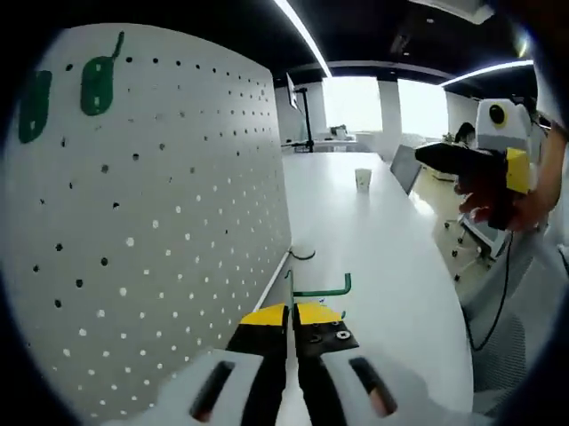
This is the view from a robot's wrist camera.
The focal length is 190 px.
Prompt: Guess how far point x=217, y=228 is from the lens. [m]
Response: 0.189 m

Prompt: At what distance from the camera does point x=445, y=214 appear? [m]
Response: 1.811 m

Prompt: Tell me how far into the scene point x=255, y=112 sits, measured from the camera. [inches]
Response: 9.3 in

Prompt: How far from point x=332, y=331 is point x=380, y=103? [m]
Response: 5.950 m

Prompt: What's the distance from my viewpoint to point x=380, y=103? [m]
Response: 4.224 m

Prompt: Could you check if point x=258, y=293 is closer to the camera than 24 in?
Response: yep

